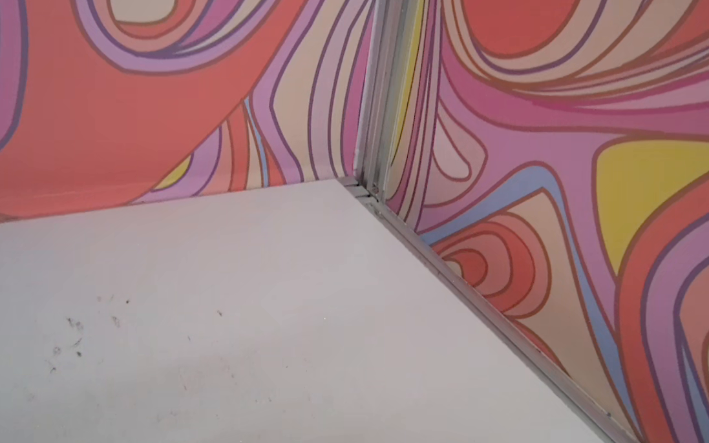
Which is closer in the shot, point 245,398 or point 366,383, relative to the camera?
point 245,398

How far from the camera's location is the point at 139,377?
11.04 inches

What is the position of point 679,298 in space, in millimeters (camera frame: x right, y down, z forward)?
(230, 52, 300)

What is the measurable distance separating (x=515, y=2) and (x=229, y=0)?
0.270 meters

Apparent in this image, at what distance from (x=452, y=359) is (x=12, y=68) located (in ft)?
1.438

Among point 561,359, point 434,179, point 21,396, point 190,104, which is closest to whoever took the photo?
point 21,396

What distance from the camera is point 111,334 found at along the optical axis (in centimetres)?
30.9

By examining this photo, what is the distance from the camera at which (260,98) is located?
0.513m

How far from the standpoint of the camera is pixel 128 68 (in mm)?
439

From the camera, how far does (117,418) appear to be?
254mm

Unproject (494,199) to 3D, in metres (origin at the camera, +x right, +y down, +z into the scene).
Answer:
(0.140, -0.018, 0.443)

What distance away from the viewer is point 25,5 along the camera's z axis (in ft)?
1.268

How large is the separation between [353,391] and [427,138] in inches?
12.57

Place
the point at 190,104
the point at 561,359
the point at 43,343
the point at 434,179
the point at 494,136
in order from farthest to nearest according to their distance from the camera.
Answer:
1. the point at 434,179
2. the point at 190,104
3. the point at 494,136
4. the point at 561,359
5. the point at 43,343

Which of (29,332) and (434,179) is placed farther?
(434,179)

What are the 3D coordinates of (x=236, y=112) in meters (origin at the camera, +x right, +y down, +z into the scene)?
(-0.131, -0.110, 0.505)

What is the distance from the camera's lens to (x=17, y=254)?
1.201 ft

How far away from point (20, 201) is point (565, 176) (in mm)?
508

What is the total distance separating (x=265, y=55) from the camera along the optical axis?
0.497 metres

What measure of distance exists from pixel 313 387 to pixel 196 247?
0.186 m

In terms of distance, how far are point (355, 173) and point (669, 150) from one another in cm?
38.0

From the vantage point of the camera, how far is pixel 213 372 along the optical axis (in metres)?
0.292
